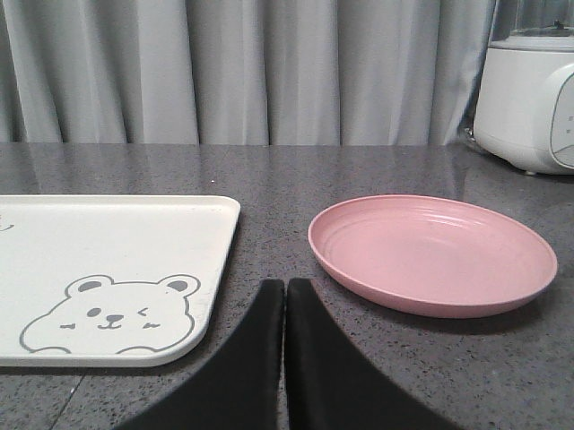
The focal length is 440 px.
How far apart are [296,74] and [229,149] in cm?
17.4

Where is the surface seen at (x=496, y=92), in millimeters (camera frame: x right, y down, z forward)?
(298, -155, 640)

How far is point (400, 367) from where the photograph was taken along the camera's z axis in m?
0.28

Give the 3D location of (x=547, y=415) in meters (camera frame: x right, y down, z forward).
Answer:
(0.140, 0.117, 0.241)

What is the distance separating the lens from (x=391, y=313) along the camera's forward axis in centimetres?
32.4

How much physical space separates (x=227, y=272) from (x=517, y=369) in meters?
0.22

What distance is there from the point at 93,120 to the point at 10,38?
0.18 m

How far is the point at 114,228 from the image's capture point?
45.2 centimetres

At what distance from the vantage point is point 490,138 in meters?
0.66

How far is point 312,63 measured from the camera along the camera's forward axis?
0.75 metres

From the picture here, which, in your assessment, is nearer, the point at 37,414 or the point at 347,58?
the point at 37,414

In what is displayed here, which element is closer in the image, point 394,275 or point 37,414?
point 37,414

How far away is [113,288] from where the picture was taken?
1.147 feet

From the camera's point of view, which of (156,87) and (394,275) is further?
(156,87)

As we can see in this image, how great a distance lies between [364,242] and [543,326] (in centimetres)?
15.5

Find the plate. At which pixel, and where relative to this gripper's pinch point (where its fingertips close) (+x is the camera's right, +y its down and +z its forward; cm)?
[430,252], offset (12.8, 1.6, 27.9)

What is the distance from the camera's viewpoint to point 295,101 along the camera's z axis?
787 mm

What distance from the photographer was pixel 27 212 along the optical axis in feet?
1.61
